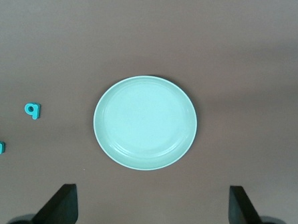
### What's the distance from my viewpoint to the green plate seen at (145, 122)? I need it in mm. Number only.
520

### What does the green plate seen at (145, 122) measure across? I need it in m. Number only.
0.200

